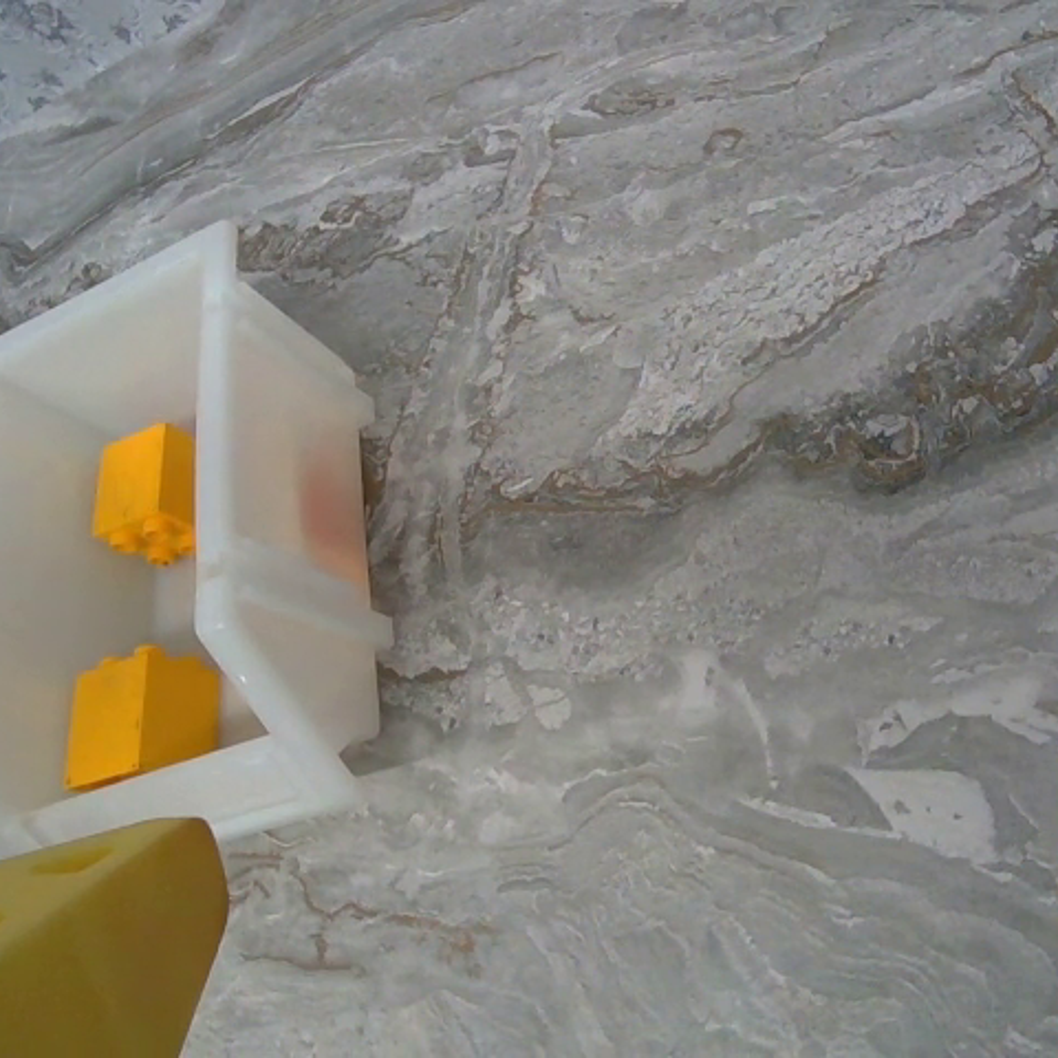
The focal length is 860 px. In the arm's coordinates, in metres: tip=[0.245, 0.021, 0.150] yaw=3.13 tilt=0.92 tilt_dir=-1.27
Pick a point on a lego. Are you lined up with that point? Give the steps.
Lego: at (144, 706)
Spot straight below the gripper: (856, 880)
Gap right in the image ≈ -0.213 m
Gap up in the image ≈ 0.056 m
Image right, in the arm's axes = (cos(yaw), sin(yaw)) = (cos(3.13), sin(3.13)) = (-1.000, 0.012)
Image up, in the arm's axes = (-sin(yaw), cos(yaw)) = (-0.012, -1.000)
Move = gap right × image right + gap up × image up = -0.213 × (-1.000, 0.012) + 0.056 × (-0.012, -1.000) = (0.212, -0.059) m
New position = tip + move = (0.245, 0.021) + (0.212, -0.059) = (0.457, -0.038) m
Length of the move = √(0.212² + (-0.059)²) = 0.220 m
Lined up (within 0.02 m)? 0.220 ≥ 0.02, so no
